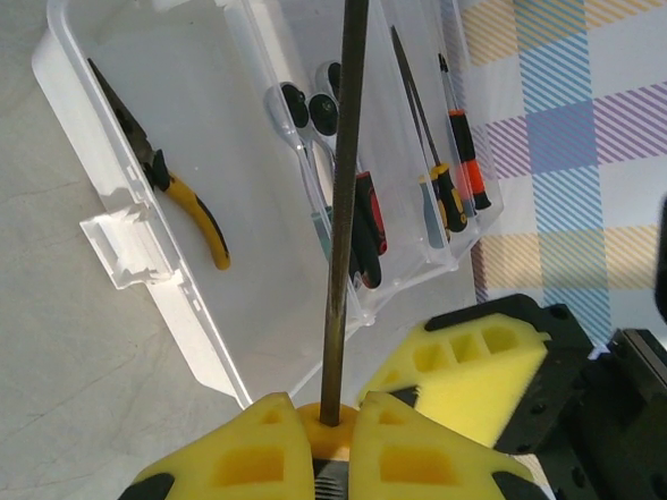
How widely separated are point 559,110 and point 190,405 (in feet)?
1.989

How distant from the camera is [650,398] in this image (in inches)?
5.28

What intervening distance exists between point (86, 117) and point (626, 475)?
0.273 metres

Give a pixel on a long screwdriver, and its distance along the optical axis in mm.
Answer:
[344, 162], 80 mm

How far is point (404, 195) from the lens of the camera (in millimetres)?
362

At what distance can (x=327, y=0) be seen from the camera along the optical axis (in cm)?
31.5

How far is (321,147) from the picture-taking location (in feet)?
1.012

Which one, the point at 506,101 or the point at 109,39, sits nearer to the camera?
the point at 109,39

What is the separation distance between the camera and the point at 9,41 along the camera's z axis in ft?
0.816

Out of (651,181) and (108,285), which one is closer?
(108,285)

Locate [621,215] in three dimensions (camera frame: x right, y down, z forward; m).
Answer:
(0.389, -0.046, 0.604)

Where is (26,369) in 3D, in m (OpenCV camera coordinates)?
(-0.175, 0.068, 0.248)

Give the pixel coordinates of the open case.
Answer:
(125, 248)

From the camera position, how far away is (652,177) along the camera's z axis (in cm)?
57.3

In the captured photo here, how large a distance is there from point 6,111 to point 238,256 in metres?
0.175

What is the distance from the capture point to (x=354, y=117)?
7.8 centimetres

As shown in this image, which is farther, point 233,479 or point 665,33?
point 665,33

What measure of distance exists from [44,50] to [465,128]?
31.5 centimetres

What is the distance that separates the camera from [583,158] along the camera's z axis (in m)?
0.619
